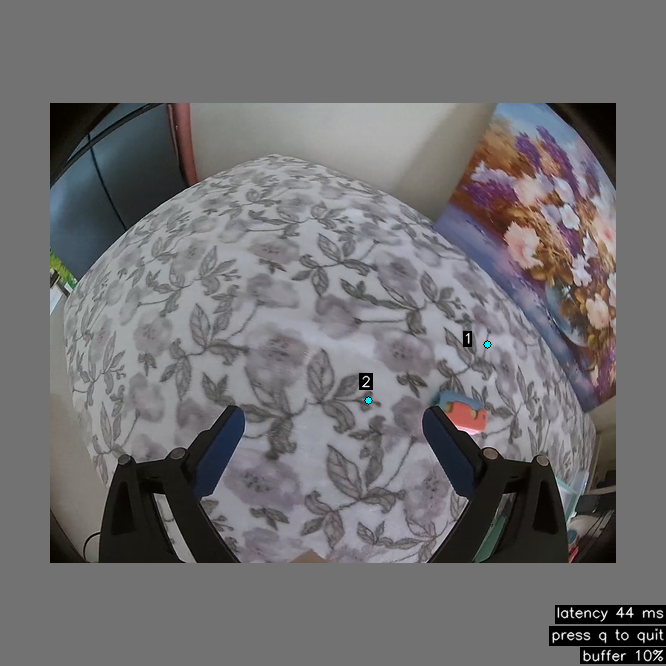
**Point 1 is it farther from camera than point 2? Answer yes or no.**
Yes.

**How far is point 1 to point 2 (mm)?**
193 millimetres.

